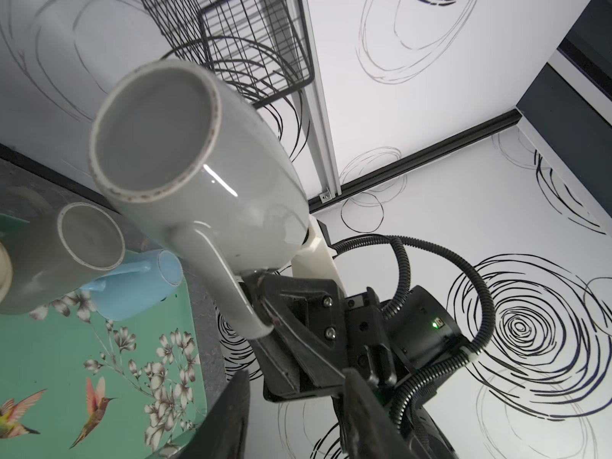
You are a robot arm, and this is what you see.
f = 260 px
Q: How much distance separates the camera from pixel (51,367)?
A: 28.0 centimetres
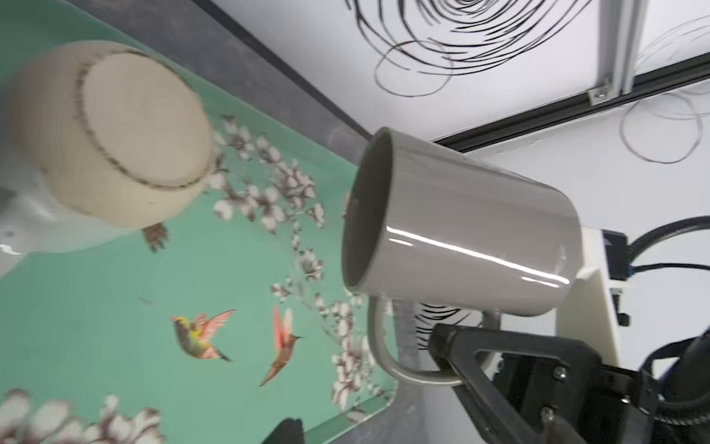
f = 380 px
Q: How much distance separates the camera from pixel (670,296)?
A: 51.0 centimetres
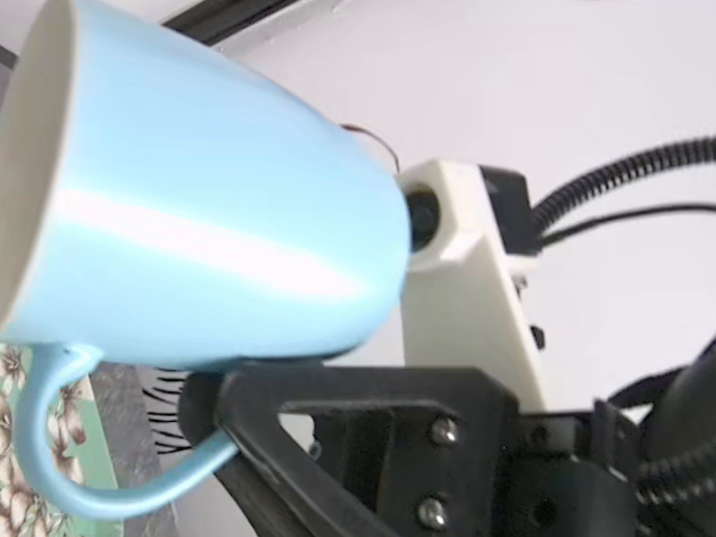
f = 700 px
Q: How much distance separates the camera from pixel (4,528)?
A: 35.1 centimetres
